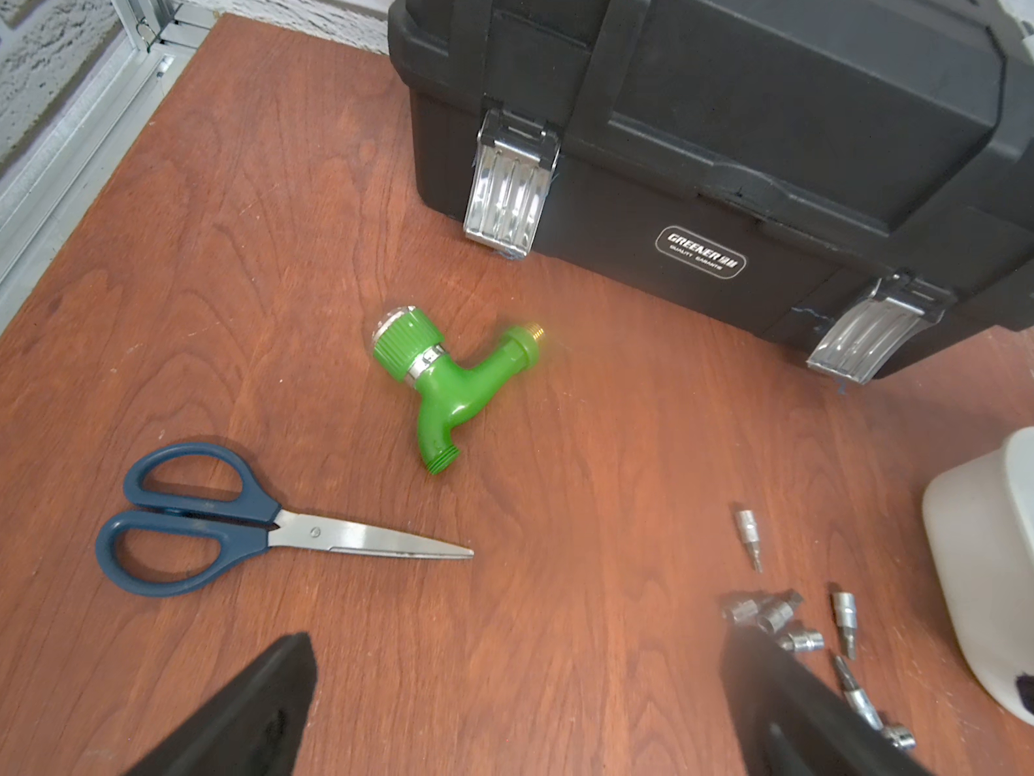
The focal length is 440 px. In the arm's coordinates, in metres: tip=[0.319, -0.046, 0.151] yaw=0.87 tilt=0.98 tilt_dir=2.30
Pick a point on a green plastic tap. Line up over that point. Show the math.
Green plastic tap: pixel (441, 379)
Where the gripper would land: (464, 648)
Error right in the image ≈ -0.024 m
Error up in the image ≈ 0.124 m
Image right, in the arm's axes = (cos(yaw), sin(yaw)) = (cos(0.87), sin(0.87)) = (0.645, 0.764)
Image up, in the arm's axes = (-sin(yaw), cos(yaw)) = (-0.764, 0.645)
Move = error right × image right + error up × image up = -0.024 × (0.645, 0.764) + 0.124 × (-0.764, 0.645) = (-0.110, 0.062) m
Goal = tip + move = (0.319, -0.046) + (-0.110, 0.062) = (0.209, 0.016) m
Length of the move = √((-0.110)² + 0.062²) = 0.126 m
Lined up before moving (within 0.02 m)? 0.126 ≥ 0.02, so no
